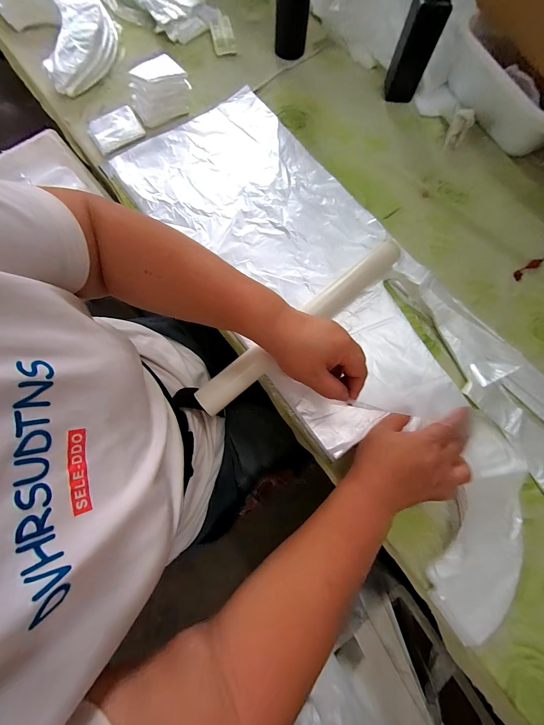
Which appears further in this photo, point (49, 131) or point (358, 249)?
point (49, 131)

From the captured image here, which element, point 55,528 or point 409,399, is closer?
point 55,528

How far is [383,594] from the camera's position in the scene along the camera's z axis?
2.134 feet

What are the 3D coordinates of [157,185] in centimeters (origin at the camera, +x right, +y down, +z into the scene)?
(-19.8, -30.7, 46.8)

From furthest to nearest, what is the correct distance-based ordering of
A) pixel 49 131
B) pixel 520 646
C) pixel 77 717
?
pixel 49 131 > pixel 520 646 > pixel 77 717

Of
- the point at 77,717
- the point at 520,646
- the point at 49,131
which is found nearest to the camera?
the point at 77,717

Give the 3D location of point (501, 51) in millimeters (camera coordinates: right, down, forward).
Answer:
(428, -581, 505)

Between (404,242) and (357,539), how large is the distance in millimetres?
463

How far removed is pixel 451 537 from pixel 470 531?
2.5 cm

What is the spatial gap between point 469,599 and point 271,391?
0.340m

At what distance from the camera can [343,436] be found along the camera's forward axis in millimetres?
361

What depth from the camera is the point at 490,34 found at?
0.494 m

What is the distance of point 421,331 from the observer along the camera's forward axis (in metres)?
0.425

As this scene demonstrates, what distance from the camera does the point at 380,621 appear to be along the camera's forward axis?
2.088ft

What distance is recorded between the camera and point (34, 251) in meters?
0.201

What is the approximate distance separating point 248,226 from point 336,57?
44.6 cm

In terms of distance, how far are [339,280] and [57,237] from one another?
321 millimetres

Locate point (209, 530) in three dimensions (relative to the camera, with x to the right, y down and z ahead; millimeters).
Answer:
(-102, 274, 441)

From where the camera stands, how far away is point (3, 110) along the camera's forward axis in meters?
1.658

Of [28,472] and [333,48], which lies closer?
[28,472]

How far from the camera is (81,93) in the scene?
1.741 ft

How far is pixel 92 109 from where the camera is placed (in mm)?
524

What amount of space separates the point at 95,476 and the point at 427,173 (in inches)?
26.23
